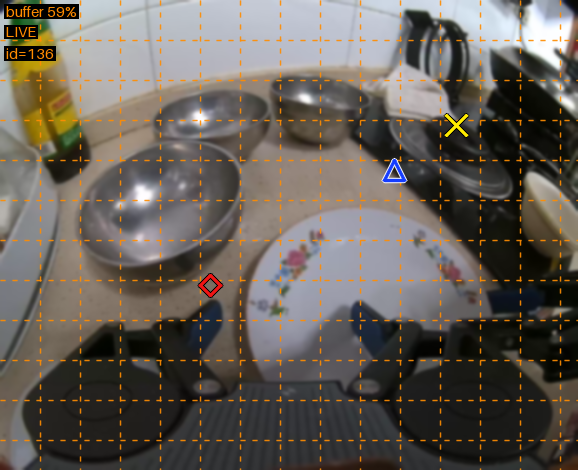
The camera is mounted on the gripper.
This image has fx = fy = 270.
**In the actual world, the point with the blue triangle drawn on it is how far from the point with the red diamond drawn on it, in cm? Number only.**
22.3

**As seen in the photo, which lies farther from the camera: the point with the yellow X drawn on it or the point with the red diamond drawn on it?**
point with the yellow X drawn on it

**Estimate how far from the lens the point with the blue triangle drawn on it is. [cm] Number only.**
27.2

